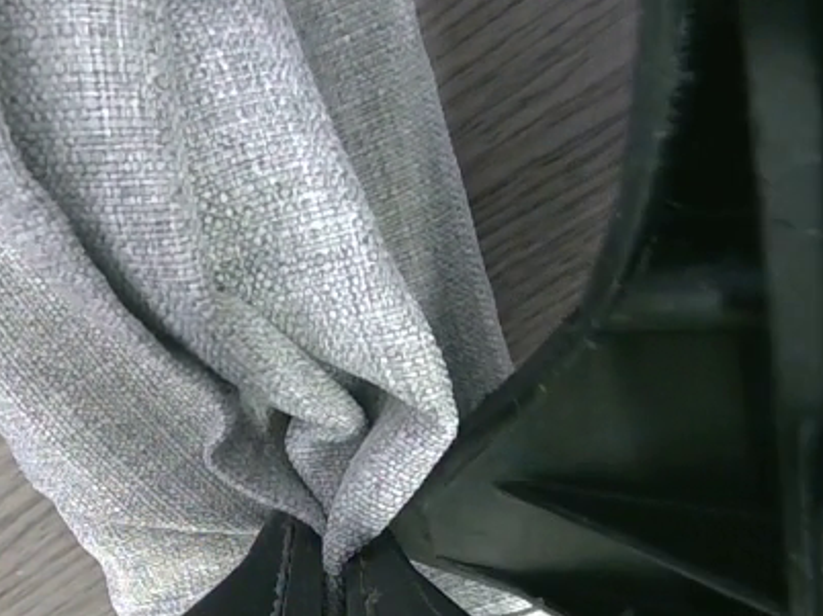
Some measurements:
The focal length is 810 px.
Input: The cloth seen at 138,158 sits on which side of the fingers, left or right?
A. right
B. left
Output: B
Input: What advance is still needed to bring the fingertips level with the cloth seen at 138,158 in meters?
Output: 0.018 metres
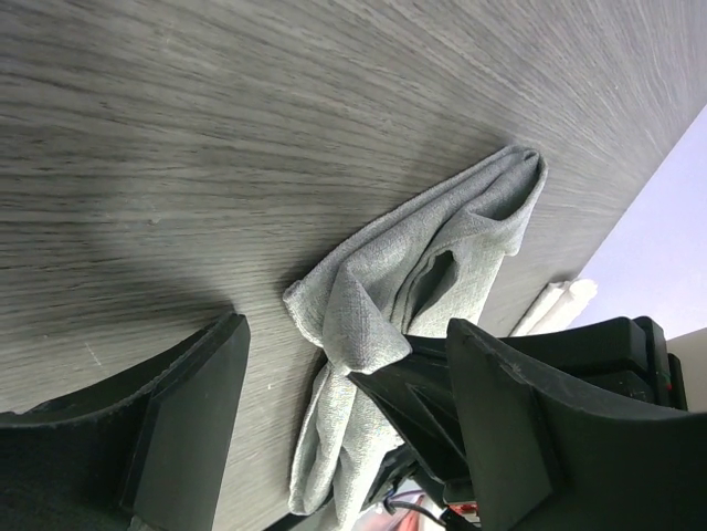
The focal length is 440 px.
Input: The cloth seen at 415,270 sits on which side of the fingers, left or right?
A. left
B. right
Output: B
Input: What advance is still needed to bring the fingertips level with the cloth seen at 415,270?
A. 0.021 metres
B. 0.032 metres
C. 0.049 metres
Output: C
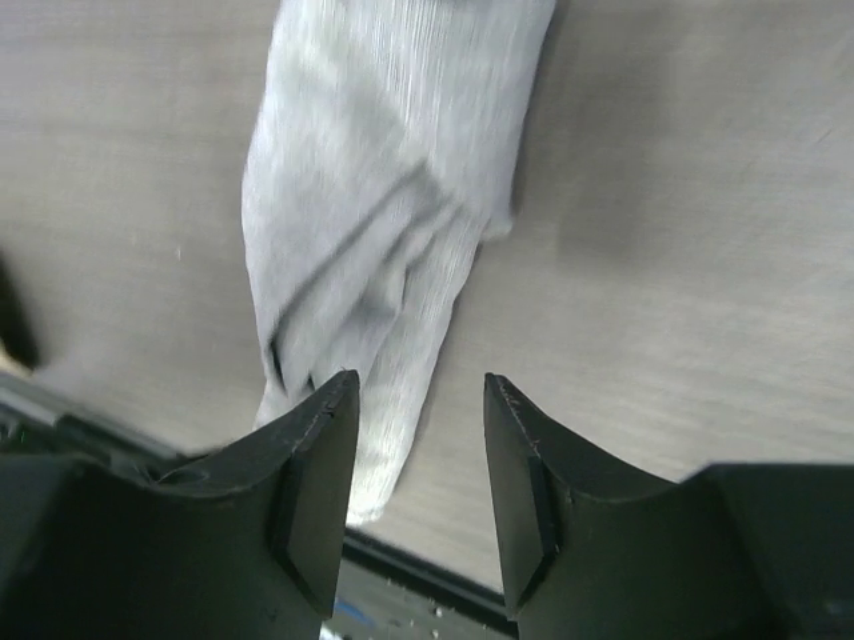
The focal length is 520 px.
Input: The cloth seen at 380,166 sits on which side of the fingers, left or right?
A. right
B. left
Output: B
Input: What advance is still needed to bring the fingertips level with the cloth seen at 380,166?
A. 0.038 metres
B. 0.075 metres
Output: B
